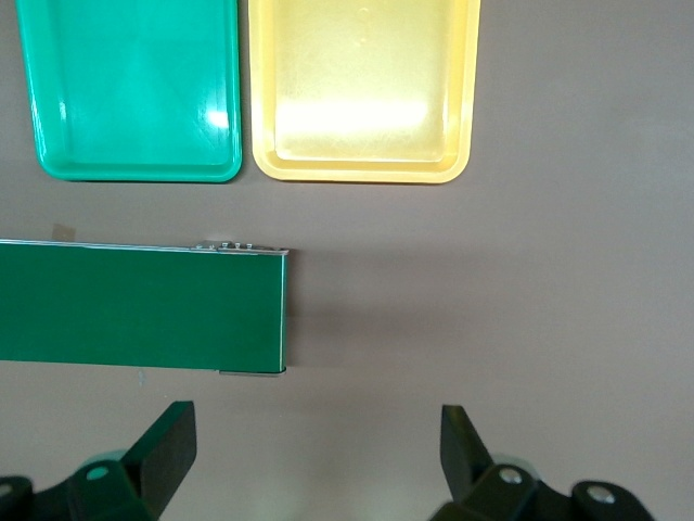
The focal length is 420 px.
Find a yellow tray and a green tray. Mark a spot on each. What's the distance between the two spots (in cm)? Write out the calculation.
Yellow tray: pixel (362, 84), depth ≈ 51.6 cm
Green tray: pixel (133, 78), depth ≈ 51.6 cm
Offset across the image ≈ 28.4 cm
Depth offset = 51.6 − 51.6 = 0.0 cm
Total distance = √(offset across the image² + depth offset²) = √(28.4² + 0.0²) = 28.4 cm
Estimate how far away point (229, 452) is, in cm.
61.8
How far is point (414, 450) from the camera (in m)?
0.617
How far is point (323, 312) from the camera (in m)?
0.575
